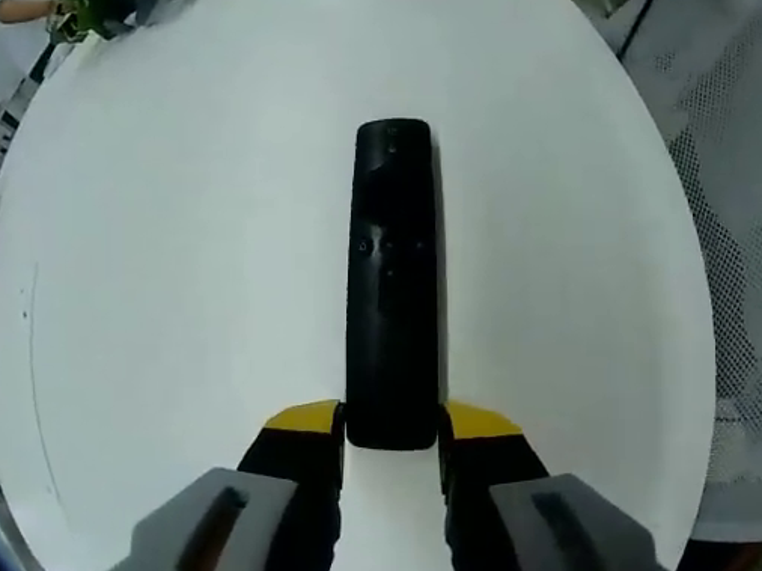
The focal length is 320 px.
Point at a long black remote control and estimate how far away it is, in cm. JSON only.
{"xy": [393, 264], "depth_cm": 12.7}
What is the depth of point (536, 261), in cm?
14.0
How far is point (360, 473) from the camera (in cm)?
11.6
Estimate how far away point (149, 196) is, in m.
0.17
